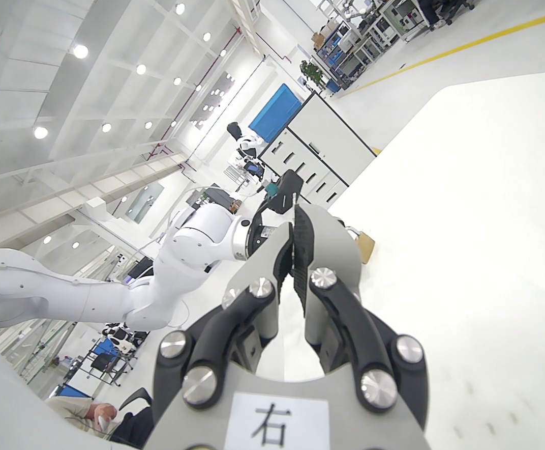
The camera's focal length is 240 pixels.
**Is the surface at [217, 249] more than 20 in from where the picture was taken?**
no

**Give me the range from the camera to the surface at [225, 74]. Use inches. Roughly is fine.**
248 in

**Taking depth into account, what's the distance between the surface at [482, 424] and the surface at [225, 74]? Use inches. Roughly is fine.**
298 in

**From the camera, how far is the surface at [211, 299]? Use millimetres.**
4194 mm

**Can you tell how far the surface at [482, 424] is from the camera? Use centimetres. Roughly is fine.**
17 cm

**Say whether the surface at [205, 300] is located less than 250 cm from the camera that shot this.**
no

